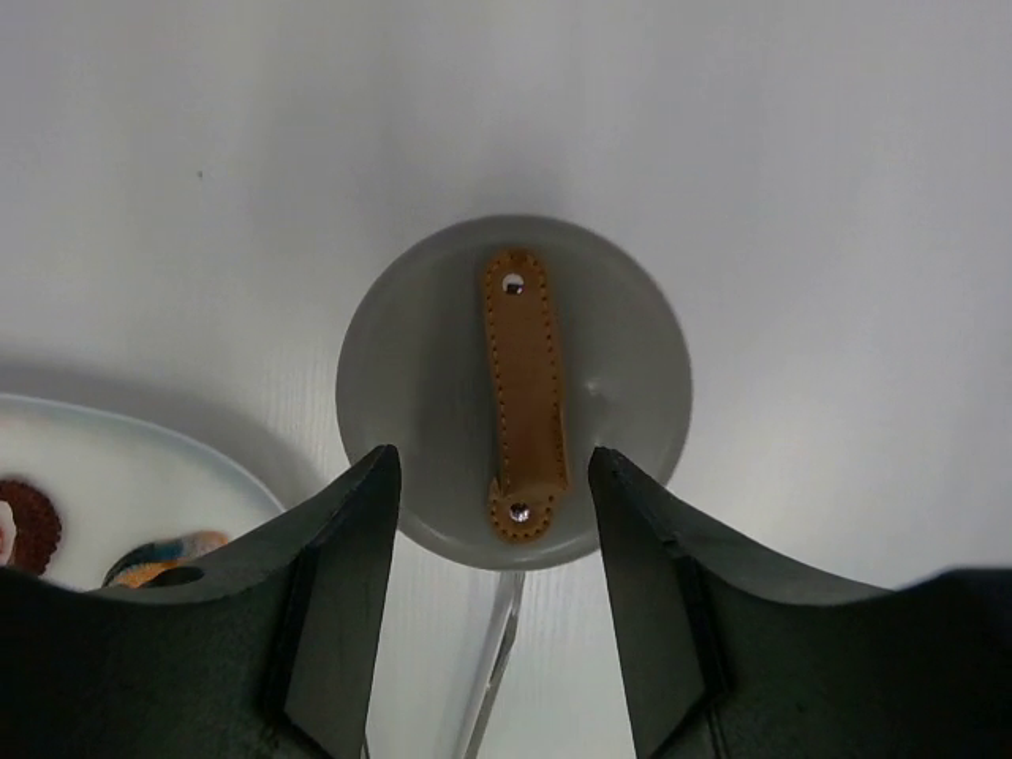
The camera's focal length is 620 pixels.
To fit around the tan handle near (528,489), the fingers should spread 2cm.
In the real world, the longest dimension of the tan handle near (528,489) is about 8cm.
Measured from the camera, the tan handle near (528,489) is 17cm away.
A string stretched from the tan handle near (528,489) to the white plate near (128,483) would measure 27cm.
